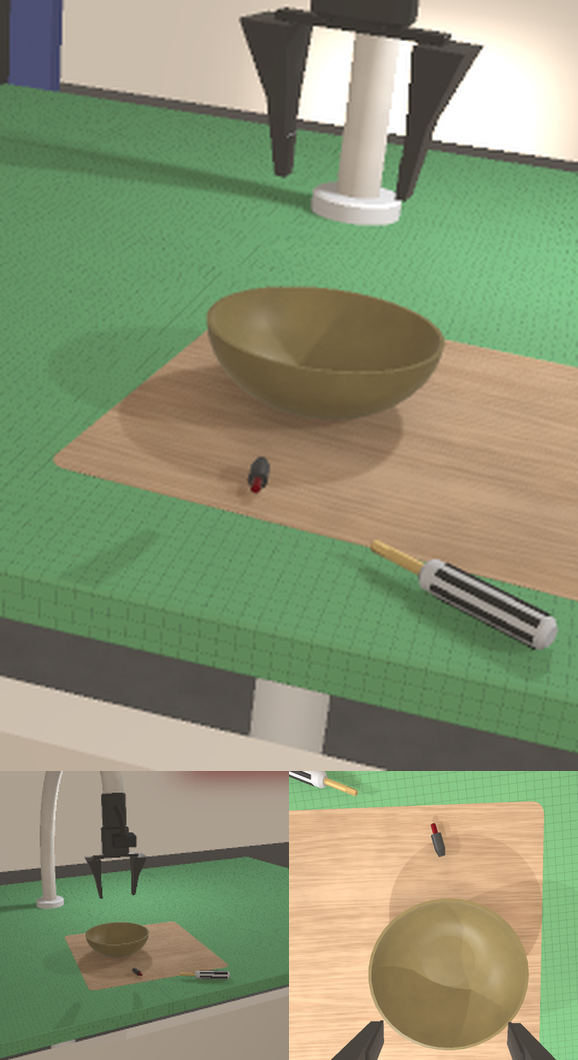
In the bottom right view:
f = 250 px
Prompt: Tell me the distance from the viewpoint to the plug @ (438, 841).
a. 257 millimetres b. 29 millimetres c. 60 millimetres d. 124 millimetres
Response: a.

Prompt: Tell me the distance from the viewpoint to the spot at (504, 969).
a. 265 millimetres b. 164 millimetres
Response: a.

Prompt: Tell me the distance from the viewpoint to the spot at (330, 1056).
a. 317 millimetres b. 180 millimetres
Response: a.

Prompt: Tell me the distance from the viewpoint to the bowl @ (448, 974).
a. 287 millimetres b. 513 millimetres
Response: a.

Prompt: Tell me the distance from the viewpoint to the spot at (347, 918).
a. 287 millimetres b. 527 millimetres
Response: a.

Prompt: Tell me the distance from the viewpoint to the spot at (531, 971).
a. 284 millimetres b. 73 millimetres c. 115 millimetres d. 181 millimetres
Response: a.

